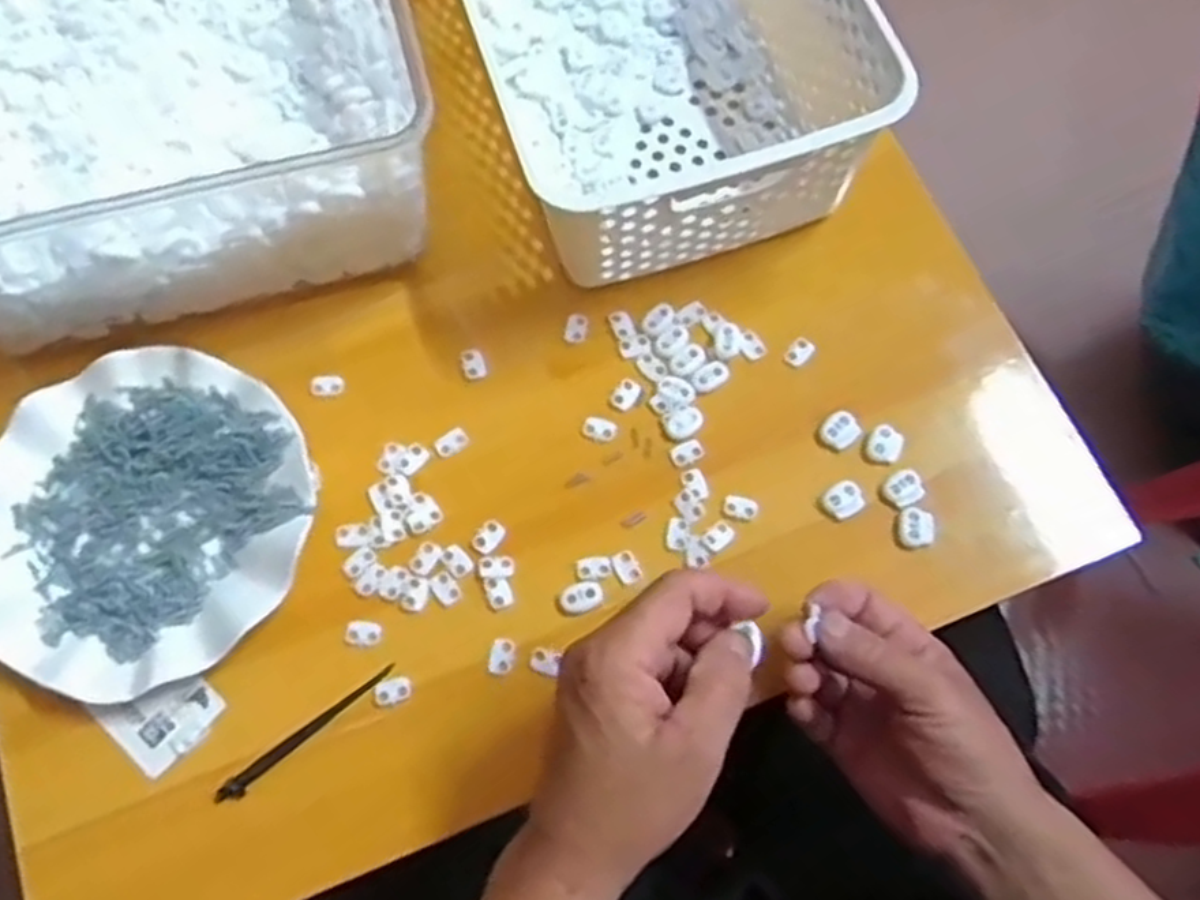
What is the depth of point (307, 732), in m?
0.488
